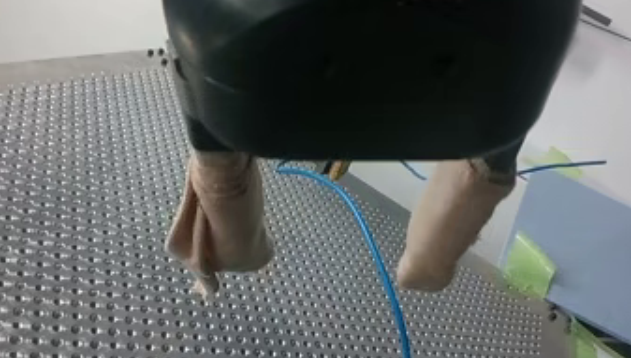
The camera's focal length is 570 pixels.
(1) Is the spot at pixel <34, 283> further away from the camera than the spot at pixel <570, 252>? (Y/N)
Solution: N.
(2) Along the viewing direction, how far away is the spot at pixel <42, 14>?
Solution: 170.4 centimetres.
(3) The spot at pixel <244, 285> closer than the spot at pixel <558, 265>? (Y/N)
Solution: Y.
(4) What depth would a depth sensor at the camera report for the spot at pixel <470, 351>?
Solution: 66.4 centimetres.
(5) Quick one: depth of the spot at pixel <412, 355>?
Solution: 60.9 centimetres.
